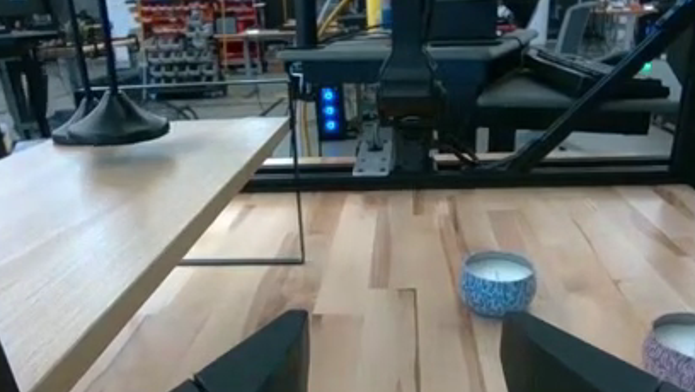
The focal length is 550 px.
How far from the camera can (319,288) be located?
544 millimetres

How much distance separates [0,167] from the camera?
395 mm

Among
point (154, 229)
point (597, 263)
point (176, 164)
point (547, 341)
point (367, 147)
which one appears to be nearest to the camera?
point (547, 341)

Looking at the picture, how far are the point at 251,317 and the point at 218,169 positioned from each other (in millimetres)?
176

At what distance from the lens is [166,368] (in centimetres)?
42.2

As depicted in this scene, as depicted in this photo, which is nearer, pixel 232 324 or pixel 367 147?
pixel 232 324

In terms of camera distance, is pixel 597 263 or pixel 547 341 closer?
pixel 547 341

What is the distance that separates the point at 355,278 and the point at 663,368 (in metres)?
0.289

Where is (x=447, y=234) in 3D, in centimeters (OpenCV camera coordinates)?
(11.9, 4.6, 65.6)

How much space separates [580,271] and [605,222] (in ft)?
0.485

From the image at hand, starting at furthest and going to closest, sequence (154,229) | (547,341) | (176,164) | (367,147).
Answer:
(367,147)
(176,164)
(154,229)
(547,341)

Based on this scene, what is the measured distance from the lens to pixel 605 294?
518 mm

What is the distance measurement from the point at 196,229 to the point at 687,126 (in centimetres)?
75.6

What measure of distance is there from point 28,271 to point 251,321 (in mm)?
262

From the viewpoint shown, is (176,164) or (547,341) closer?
(547,341)

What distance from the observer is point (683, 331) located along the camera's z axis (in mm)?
392

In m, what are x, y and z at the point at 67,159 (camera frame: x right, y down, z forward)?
(-0.206, -0.026, 0.409)

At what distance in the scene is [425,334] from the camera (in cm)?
46.6

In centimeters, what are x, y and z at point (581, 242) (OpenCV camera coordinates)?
(27.0, 5.4, 62.6)

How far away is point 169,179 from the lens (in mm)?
355

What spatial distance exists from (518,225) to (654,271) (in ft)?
0.551

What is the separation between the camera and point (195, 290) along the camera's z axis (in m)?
0.551

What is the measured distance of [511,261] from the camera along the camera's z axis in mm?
521
